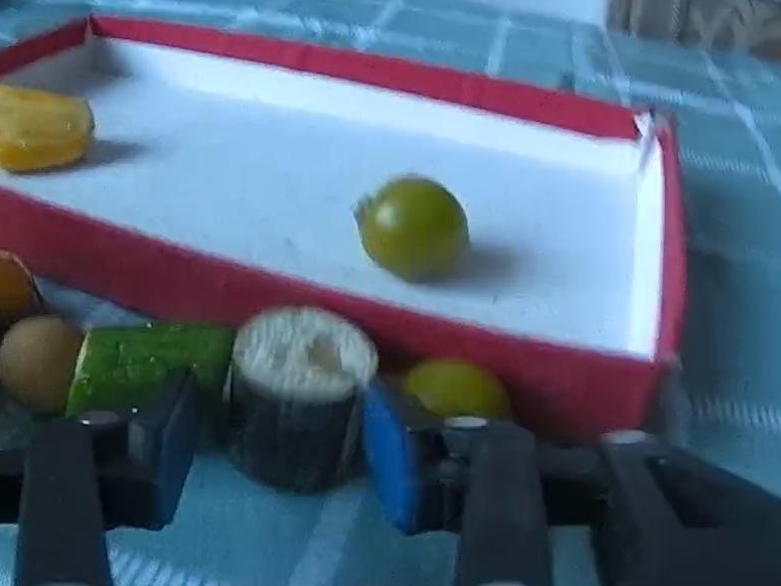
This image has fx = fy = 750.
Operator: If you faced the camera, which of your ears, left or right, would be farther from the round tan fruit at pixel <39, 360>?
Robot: left
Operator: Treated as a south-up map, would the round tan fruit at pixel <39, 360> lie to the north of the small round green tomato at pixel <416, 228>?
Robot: yes
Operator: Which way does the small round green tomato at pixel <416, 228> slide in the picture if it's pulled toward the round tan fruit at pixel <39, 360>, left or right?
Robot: left
